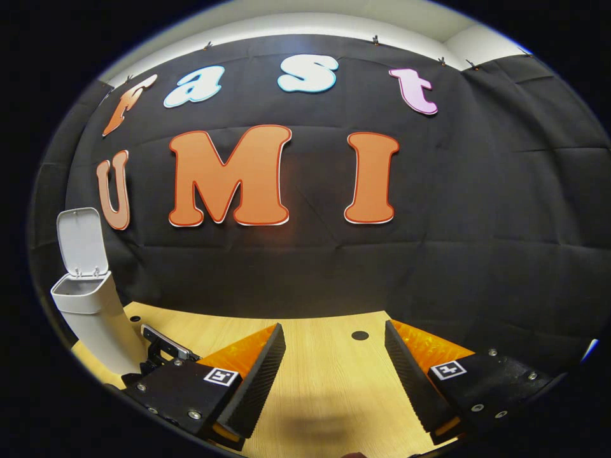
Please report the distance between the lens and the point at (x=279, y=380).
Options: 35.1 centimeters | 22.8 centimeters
35.1 centimeters
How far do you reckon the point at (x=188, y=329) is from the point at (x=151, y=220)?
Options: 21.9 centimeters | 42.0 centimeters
42.0 centimeters
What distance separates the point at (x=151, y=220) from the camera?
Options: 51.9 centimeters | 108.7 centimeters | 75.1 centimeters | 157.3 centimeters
51.9 centimeters
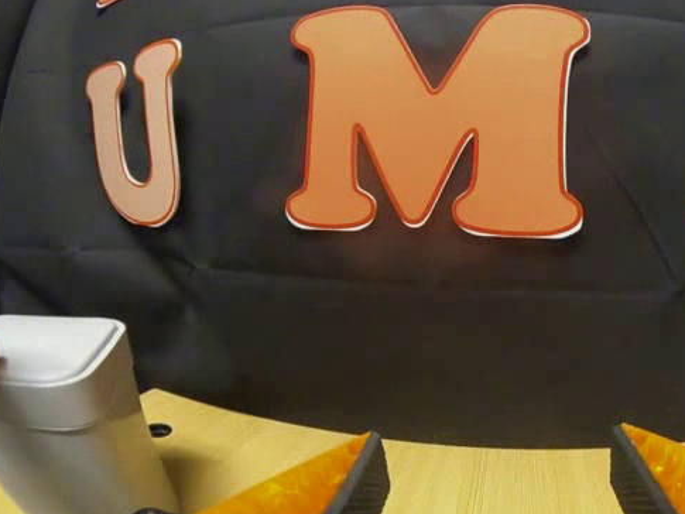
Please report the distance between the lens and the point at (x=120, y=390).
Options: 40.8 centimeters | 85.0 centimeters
40.8 centimeters
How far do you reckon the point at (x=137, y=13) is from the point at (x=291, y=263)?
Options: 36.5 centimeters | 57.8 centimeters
57.8 centimeters
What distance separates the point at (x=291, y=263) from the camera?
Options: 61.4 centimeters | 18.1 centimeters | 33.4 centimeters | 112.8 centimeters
61.4 centimeters
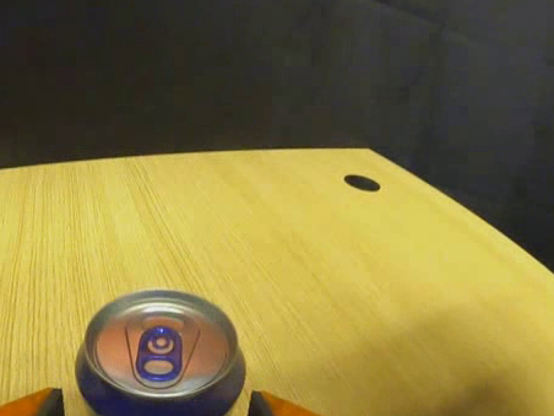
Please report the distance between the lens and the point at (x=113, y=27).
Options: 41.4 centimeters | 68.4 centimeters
41.4 centimeters
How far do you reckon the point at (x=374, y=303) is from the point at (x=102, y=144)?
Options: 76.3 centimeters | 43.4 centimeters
43.4 centimeters
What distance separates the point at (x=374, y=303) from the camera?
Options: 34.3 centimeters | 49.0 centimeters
34.3 centimeters
